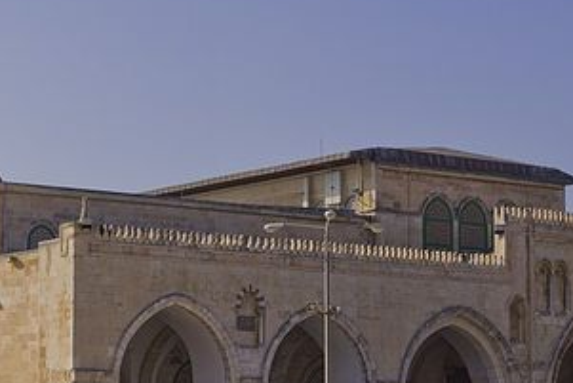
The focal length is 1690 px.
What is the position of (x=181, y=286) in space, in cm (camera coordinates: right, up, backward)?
(-243, -220, -3912)

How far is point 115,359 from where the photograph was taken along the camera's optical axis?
38.0 meters

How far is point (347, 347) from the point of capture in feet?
139

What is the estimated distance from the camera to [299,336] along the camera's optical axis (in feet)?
147

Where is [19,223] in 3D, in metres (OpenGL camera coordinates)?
(-6.81, -0.82, -42.99)

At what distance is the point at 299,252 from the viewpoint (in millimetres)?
41041

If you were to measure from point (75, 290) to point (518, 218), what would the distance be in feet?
44.8

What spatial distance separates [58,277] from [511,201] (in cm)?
1764

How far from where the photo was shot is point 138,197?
44601 mm

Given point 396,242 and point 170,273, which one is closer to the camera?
point 170,273

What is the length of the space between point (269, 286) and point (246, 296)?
69 cm

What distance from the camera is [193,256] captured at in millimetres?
39424

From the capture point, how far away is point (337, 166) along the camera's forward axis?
162 ft

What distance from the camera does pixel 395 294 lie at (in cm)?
4287

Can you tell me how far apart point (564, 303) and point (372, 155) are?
6.83 m

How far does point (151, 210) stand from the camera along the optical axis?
44689 millimetres

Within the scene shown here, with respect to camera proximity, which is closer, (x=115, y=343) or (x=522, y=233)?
(x=115, y=343)

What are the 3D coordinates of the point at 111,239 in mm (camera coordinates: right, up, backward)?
(-3971, -1075, -38242)

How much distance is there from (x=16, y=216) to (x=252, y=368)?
766 cm

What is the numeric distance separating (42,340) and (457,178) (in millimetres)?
15634
